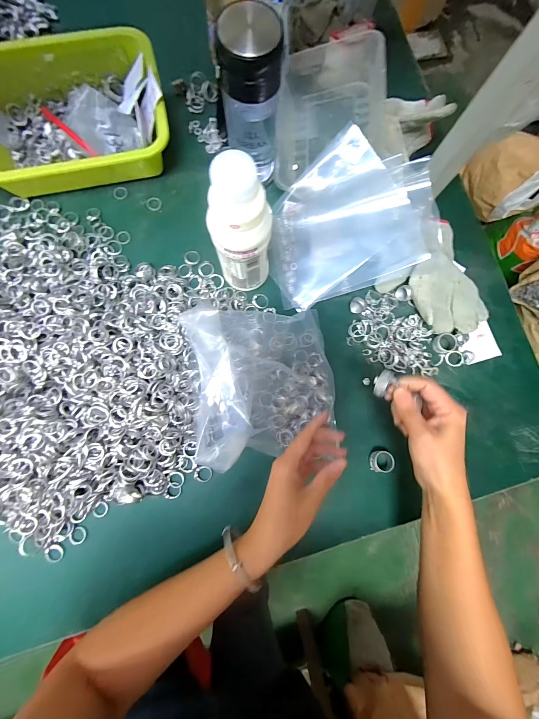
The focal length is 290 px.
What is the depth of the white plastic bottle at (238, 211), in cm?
33.1
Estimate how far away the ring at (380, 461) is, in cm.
38.8
